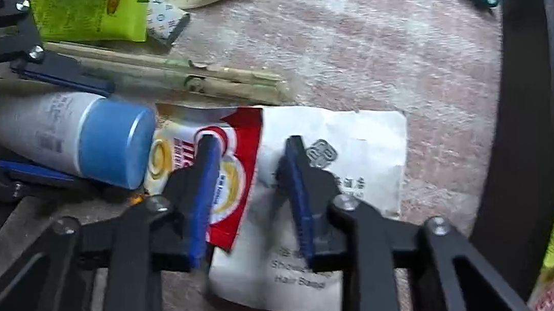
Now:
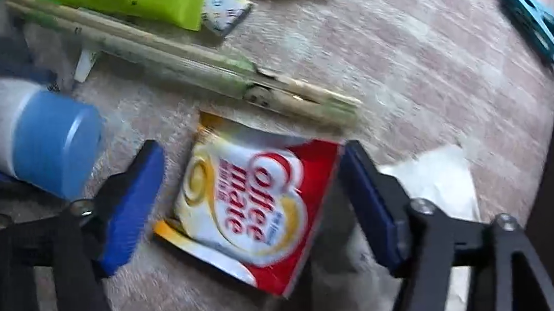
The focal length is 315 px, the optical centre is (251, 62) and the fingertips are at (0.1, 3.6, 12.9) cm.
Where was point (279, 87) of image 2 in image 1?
[210, 75]
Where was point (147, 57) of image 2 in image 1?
[111, 70]
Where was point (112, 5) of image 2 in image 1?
[84, 35]
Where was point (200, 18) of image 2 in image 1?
[146, 32]
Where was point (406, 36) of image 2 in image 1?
[325, 13]
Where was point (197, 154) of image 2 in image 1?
[156, 138]
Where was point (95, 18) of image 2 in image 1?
[72, 47]
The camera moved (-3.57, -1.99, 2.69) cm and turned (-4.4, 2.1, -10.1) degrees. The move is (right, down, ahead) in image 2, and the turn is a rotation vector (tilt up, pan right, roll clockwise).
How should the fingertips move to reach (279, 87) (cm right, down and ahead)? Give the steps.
Match in image 1: (210, 75)
Lens distortion: small
Corrected for the turn = (210, 75) rotated by (4.4, -2.1, 10.1) degrees = (199, 42)
Shift in x = 199 - 279 = -80 px
Pixels from centre = 199 - 251 = -52 px
Depth = (focal length * move right - pixels from centre * move ahead) / shift = (315 * (-3.57) - (-52) * 2.69) / (-80) = (-1124.55 - (-139.88)) / (-80) = -984.67 / (-80) = 12.3 cm
Right of the camera = (x - centre x) * depth / focal length = (279 - 251) * 12.3 / 315 = 1.1 cm
Down from the camera = (y - centre y) * depth / focal length = (87 - 62) * 12.3 / 315 = 1.0 cm
Offset = (right, down, depth) - fingertips = (1.1, 1.0, 12.3) - (0.1, 3.6, 12.9) = (1.0, -2.6, -0.6) cm
Is that point where the fingertips would close? no
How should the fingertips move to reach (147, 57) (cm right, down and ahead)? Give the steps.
Match in image 1: (111, 70)
Lens distortion: too large to triangulate
Depth: about 13.3 cm
Right of the camera: about -4.6 cm
Down from the camera: about -0.2 cm
Offset = (right, down, depth) - fingertips = (-4.6, -0.2, 13.3) - (0.1, 3.6, 12.9) = (-4.7, -3.8, 0.4) cm
Is that point where the fingertips would close? no
